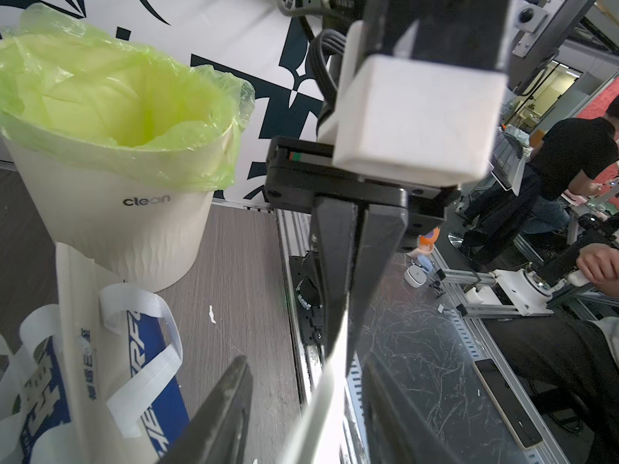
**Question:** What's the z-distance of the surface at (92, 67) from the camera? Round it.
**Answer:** about 36 cm

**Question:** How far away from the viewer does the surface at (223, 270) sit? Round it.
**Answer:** about 55 cm

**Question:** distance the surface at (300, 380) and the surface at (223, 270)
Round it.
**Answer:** about 25 cm

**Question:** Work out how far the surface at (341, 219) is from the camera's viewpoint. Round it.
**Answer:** about 12 cm

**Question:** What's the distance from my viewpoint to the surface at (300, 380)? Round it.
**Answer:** about 47 cm

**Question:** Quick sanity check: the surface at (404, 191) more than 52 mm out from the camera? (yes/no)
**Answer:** yes

